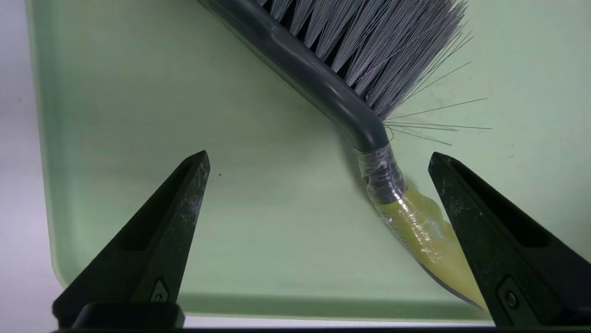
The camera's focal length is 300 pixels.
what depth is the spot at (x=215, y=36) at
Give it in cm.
approx. 15.6 centimeters
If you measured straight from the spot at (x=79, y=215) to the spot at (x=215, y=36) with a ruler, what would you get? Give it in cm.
approx. 12.9 centimeters
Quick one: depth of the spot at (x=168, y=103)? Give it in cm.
approx. 16.2 centimeters
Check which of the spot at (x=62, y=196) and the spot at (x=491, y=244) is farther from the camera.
the spot at (x=62, y=196)
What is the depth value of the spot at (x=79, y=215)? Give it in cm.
approx. 17.1 centimeters
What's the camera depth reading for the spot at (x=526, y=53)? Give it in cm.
approx. 17.3 centimeters
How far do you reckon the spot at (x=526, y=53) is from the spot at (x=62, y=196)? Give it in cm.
approx. 28.2 centimeters
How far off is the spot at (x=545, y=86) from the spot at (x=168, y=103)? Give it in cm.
approx. 22.2 centimeters
